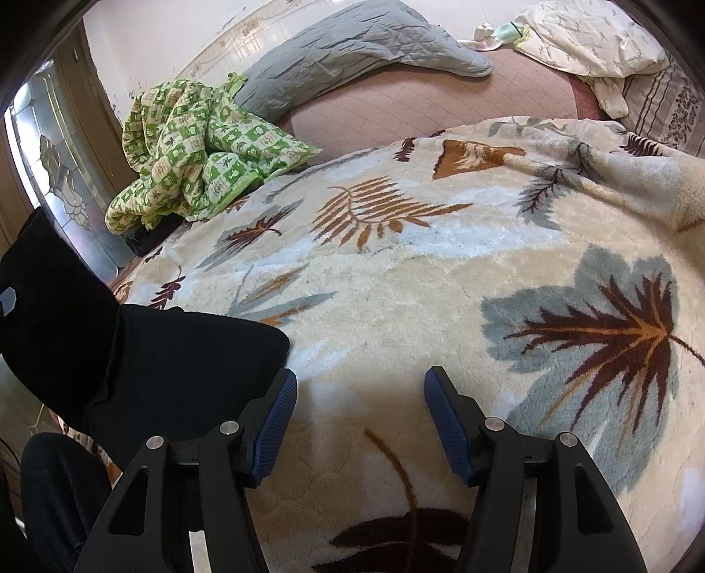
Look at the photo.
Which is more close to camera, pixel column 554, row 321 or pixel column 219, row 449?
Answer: Pixel column 219, row 449.
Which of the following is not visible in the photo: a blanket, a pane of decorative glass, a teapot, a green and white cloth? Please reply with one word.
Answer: Teapot
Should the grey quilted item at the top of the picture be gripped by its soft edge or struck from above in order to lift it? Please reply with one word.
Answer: Gripped
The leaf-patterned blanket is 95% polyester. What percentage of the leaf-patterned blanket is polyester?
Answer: The leaf-patterned blanket is 95% polyester.
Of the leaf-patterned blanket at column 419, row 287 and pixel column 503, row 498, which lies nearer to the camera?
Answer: Pixel column 503, row 498.
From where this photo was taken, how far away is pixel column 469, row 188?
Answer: Roughly 229 mm.
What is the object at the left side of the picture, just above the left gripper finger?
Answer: A black, flat, folded item
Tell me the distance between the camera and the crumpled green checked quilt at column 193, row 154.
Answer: Roughly 434 mm.
